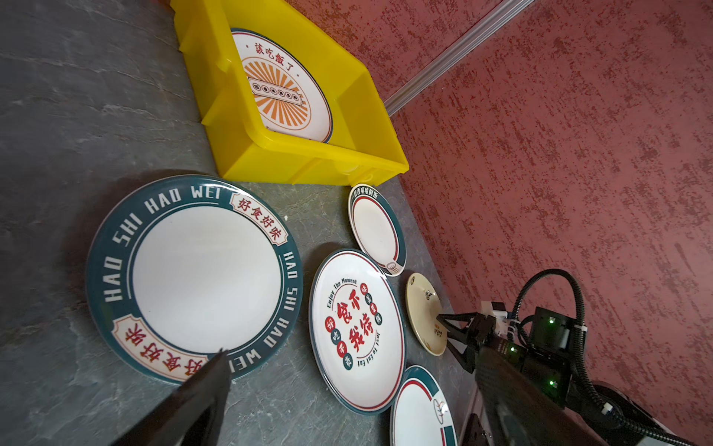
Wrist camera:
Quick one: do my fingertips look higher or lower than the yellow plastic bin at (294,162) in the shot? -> lower
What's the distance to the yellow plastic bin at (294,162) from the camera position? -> roughly 309 mm
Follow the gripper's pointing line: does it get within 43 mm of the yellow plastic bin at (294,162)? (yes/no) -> no
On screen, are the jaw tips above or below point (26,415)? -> above
